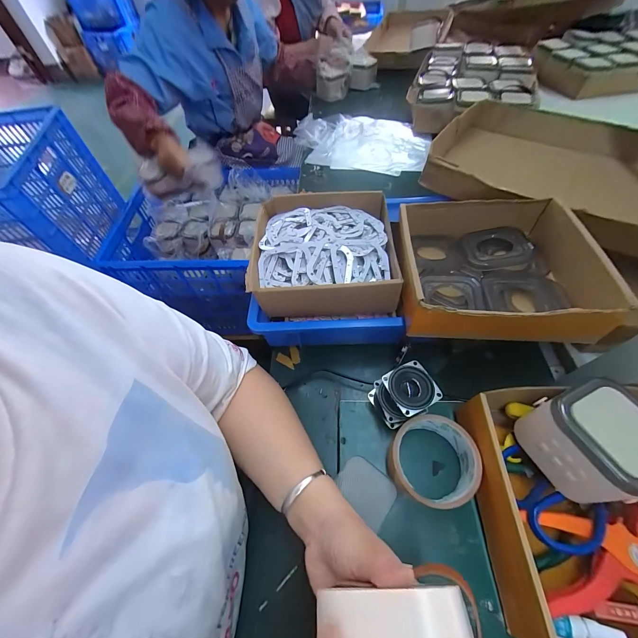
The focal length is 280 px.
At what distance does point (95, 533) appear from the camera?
17.1cm

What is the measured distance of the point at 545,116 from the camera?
0.56 meters

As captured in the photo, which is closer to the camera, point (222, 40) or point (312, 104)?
point (222, 40)

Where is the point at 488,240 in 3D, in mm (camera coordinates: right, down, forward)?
(261, -121, 435)

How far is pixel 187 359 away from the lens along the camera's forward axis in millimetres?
281

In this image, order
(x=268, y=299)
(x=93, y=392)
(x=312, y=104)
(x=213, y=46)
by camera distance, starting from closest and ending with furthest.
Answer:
(x=93, y=392)
(x=268, y=299)
(x=213, y=46)
(x=312, y=104)

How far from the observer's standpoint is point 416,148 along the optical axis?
0.74 m

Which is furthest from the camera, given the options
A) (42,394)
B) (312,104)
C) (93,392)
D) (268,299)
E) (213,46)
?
(312,104)

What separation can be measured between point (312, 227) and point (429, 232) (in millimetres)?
194

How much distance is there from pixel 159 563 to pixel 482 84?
1.06m

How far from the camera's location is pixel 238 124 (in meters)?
0.91

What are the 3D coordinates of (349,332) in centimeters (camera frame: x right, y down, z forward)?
(4.4, 1.9, 40.3)

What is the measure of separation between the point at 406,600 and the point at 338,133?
0.94m

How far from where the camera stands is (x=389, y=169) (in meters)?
0.71

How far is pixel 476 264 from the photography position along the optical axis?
409 millimetres

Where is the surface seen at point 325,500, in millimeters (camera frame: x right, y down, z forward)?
(6, 174, 271)

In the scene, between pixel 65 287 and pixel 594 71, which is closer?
pixel 65 287

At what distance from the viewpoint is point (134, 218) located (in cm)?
96.5

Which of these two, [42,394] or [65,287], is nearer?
[42,394]

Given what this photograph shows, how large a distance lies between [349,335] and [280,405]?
0.14 meters

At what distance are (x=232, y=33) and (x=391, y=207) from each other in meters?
0.73

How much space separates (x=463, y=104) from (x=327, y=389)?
0.76 m

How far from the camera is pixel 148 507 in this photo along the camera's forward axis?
201 millimetres
